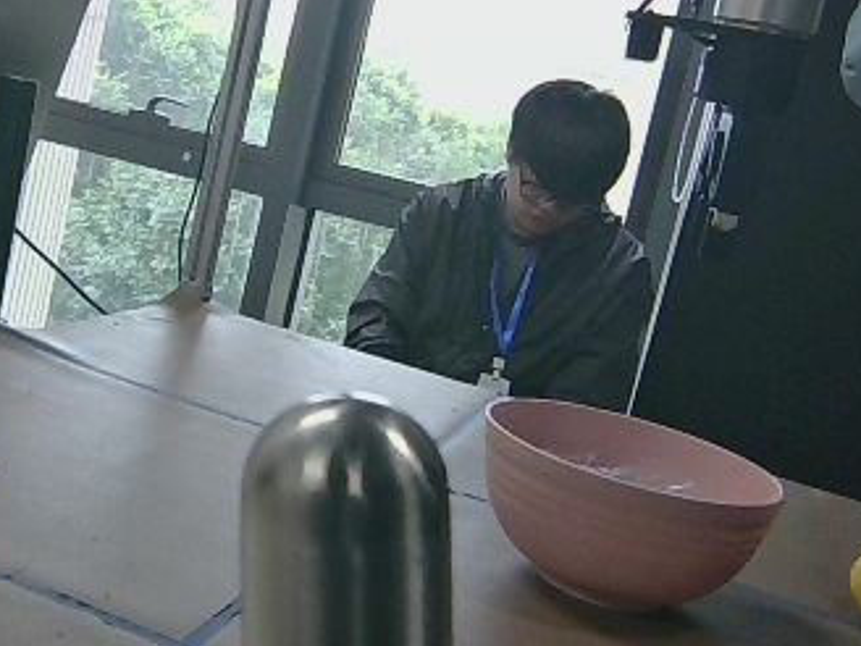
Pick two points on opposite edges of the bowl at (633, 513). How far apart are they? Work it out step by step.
Actual span ≈ 16.5 cm
Opposite edges: (487, 471), (751, 550)
Apparent span = √((751 - 487)² + (550 - 471)²) = 276 px
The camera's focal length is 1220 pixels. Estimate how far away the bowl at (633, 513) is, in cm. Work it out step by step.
Distance = focal length · actual span / apparent span = 1220 · 16.5 / 276 = 72.9 cm
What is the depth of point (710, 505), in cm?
72.3
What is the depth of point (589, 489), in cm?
74.0
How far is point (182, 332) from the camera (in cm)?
132.0
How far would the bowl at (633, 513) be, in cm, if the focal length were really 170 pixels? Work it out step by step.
Distance = focal length · actual span / apparent span = 170 · 16.5 / 276 = 10.2 cm
